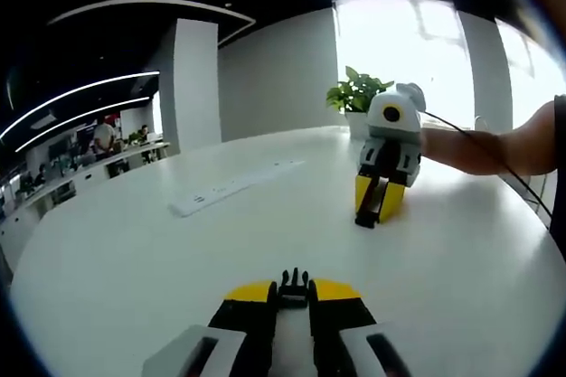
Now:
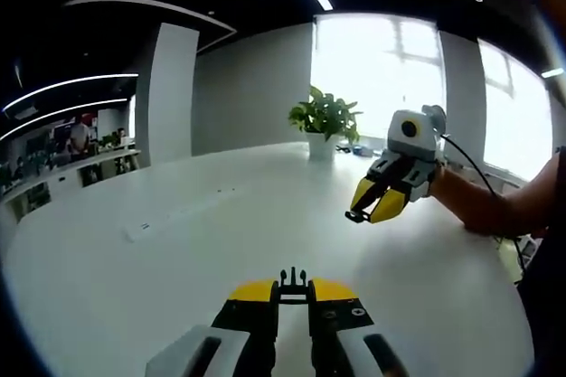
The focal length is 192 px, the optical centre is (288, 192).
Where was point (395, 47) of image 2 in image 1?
[417, 28]
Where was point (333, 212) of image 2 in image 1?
hidden
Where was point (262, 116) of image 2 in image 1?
[292, 102]
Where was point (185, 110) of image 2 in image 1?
[213, 102]
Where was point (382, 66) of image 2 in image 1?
[407, 47]
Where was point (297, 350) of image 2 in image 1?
[424, 308]
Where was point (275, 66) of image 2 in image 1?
[300, 52]
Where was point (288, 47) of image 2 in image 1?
[311, 33]
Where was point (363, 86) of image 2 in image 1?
[390, 68]
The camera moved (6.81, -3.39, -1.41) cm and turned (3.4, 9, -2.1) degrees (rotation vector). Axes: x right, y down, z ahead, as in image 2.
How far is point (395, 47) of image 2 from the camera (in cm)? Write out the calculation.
In image 1: (417, 28)
Lens distortion: too large to triangulate
Depth by eye ≈ 155.7 cm
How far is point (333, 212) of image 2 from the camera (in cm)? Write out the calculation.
In image 1: hidden, so can't triangulate
Depth by eye ≈ 35.0 cm
